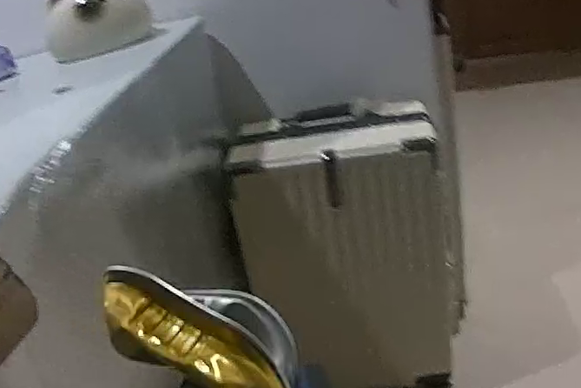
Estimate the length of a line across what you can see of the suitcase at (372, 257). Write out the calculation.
Real span ≈ 33.9 cm
Endpoints: (246, 271), (447, 250)
Span in pixels = √((447 - 246)² + (271 - 250)²) = 202 px
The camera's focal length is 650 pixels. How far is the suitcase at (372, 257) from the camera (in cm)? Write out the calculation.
Distance = focal length · real span / span in pixels = 650 · 33.9 / 202 = 109.1 cm
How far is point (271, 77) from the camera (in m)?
1.17
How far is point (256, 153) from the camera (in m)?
1.05
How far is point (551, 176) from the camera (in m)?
1.95
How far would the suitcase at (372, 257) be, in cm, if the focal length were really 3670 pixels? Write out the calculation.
Distance = focal length · real span / span in pixels = 3670 · 33.9 / 202 = 615.9 cm
